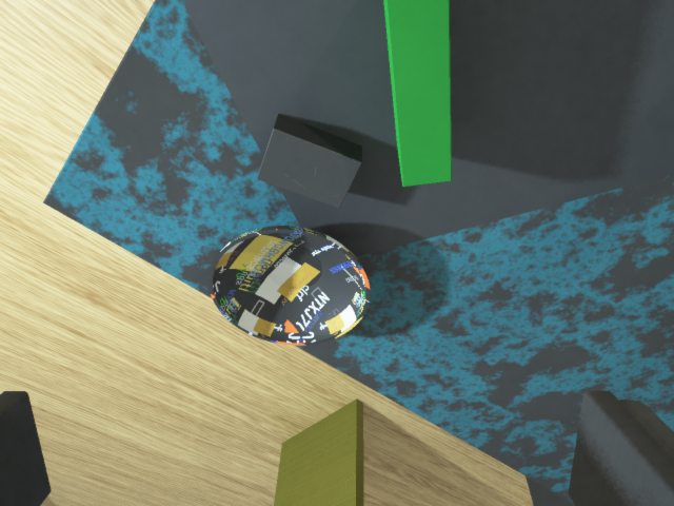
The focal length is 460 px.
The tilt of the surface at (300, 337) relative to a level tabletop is 65°.
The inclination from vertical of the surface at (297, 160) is 90°.
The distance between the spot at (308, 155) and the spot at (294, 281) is 18.1 cm.
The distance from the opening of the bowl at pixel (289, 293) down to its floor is 4.0 cm.
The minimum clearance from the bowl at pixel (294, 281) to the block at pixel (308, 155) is 3.0 cm.
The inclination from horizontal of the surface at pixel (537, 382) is 0°.
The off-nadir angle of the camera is 40°.
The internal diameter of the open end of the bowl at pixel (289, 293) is 16.2 cm.
